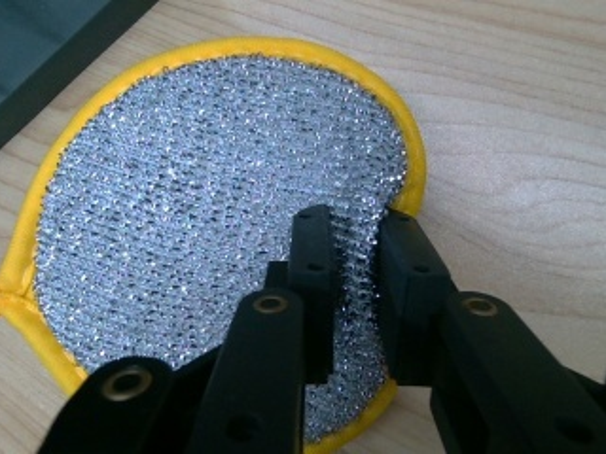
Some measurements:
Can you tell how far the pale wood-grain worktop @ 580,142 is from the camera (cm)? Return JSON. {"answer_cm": 11.8}
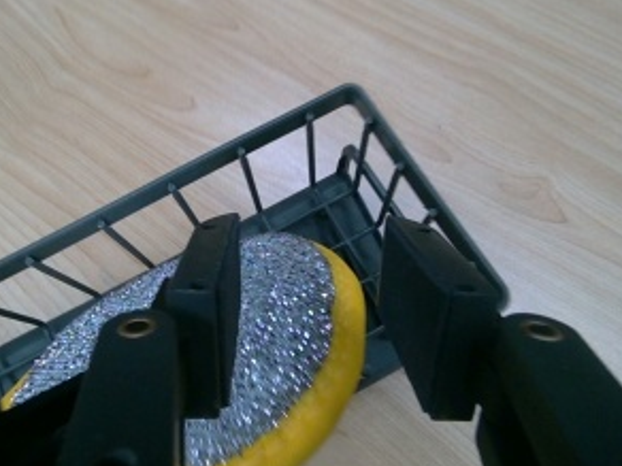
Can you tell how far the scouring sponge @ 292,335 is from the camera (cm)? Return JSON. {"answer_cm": 12.1}
